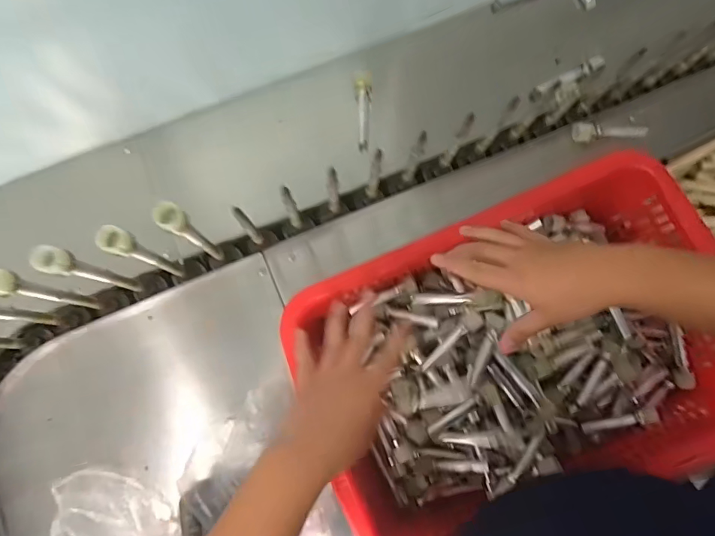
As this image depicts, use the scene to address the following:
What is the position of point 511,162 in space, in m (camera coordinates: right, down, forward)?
(0.215, -0.147, 0.652)

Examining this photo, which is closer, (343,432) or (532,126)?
(343,432)

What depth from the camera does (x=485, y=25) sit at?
0.68m

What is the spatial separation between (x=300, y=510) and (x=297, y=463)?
0.03m

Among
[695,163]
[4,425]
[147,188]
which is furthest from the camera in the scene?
[147,188]

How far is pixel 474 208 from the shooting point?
683 millimetres

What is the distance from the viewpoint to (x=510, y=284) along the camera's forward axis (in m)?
0.42

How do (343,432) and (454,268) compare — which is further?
(454,268)

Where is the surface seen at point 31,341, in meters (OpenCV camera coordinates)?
(-0.398, 0.091, 0.573)

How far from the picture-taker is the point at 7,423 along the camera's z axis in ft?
1.81

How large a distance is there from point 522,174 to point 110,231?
52.2 centimetres

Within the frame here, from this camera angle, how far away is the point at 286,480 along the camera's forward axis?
0.35 metres

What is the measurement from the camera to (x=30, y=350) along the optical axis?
56.6 cm

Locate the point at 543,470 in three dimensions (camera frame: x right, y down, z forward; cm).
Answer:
(22.1, 24.0, 55.6)

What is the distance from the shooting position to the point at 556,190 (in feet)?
2.16

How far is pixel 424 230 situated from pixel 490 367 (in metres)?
0.21

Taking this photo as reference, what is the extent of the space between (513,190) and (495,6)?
26.1cm

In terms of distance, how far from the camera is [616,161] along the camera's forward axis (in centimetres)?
59.3

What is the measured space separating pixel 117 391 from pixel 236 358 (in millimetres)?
227

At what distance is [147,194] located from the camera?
2.581 ft

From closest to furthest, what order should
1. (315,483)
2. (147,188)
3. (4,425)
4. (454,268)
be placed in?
(315,483), (454,268), (4,425), (147,188)

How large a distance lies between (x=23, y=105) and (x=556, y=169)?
3.437 feet

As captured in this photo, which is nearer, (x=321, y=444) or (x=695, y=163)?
(x=321, y=444)
